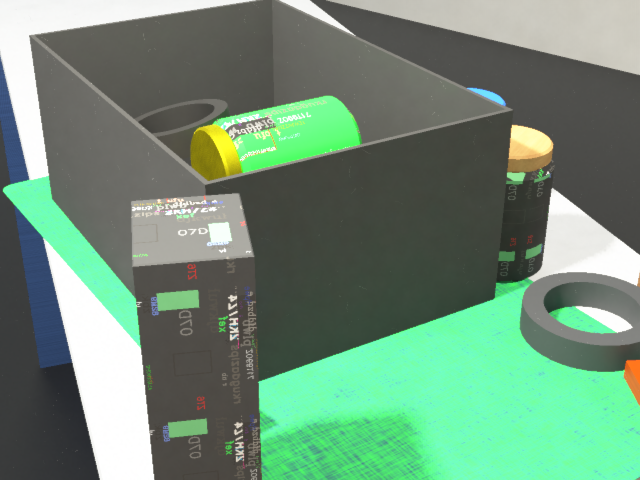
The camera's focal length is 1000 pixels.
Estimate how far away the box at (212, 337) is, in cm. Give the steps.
Physical size ≈ 6.0 cm
Opposite edges: (140, 340), (256, 336)
Size in the image = √((256 − 140)² + (340 − 336)²) = 116 px
Depth = focal length × physical size / size in the image = 1000 × 6.0 / 116 = 51.7 cm
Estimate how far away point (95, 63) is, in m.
0.975
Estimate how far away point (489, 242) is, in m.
0.815
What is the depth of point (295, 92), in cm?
105.3
